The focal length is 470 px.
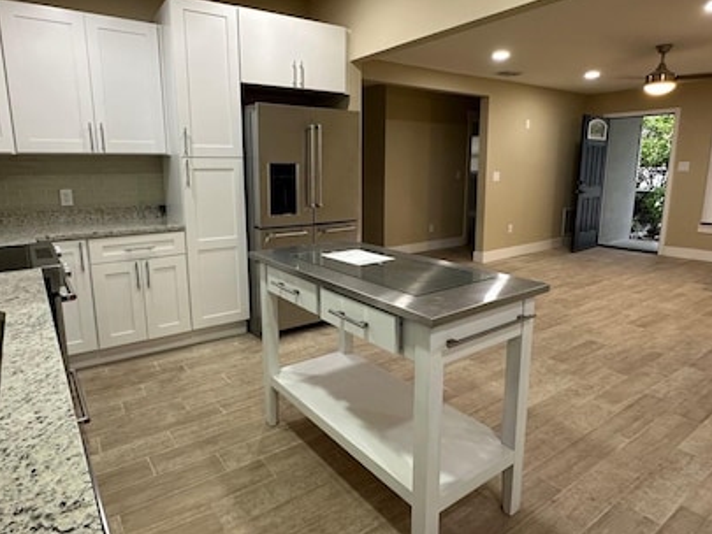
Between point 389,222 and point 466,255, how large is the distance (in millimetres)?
1220

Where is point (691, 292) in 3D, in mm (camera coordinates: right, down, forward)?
(3390, 242, 4812)

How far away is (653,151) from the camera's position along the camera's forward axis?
27.9 feet

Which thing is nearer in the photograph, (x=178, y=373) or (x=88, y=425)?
(x=88, y=425)

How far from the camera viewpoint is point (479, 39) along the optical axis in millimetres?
3786

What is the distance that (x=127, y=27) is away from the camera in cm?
298

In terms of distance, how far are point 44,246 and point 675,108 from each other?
730 cm

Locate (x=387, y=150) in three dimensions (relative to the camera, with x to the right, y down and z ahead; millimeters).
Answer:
(409, -1558, 6091)

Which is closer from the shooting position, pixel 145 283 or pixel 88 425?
pixel 88 425

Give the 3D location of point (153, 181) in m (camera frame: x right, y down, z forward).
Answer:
(-1.58, -0.67, 3.56)

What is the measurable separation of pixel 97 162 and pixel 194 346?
1522mm

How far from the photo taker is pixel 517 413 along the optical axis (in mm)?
1759

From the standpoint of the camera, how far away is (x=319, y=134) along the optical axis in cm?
336

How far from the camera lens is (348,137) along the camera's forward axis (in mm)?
3522

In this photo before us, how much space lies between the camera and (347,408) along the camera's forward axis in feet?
6.70

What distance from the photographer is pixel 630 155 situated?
7916mm

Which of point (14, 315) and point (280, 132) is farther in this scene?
point (280, 132)

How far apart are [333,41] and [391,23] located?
581mm

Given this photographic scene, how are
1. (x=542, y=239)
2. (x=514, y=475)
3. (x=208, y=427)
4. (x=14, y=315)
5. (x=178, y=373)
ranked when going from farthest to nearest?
(x=542, y=239)
(x=178, y=373)
(x=208, y=427)
(x=514, y=475)
(x=14, y=315)

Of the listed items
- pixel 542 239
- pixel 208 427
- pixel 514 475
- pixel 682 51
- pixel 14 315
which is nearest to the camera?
pixel 14 315

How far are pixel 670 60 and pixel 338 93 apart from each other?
12.0ft

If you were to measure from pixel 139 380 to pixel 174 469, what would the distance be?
98 cm

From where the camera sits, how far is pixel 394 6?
2.98m
